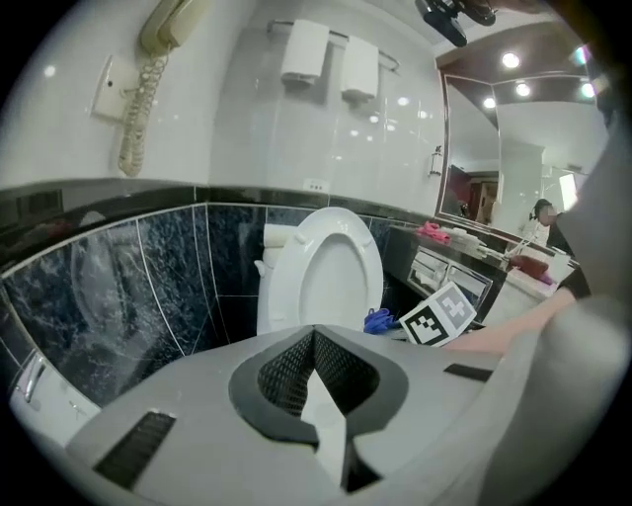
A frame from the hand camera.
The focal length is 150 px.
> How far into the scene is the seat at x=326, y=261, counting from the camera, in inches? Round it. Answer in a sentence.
The z-distance from the camera to the seat at x=326, y=261 is 17 inches.
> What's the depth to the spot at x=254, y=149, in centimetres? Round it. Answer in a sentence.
The depth of the spot at x=254, y=149 is 45 centimetres.
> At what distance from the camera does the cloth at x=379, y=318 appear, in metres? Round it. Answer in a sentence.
The cloth at x=379, y=318 is at a depth of 0.30 metres.
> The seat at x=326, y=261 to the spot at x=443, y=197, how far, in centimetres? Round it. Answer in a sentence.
The seat at x=326, y=261 and the spot at x=443, y=197 are 87 centimetres apart.
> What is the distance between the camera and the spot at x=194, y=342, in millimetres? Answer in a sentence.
Relative to the camera, the spot at x=194, y=342 sits at a depth of 343 millimetres.
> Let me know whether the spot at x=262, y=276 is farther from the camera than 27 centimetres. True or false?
True.
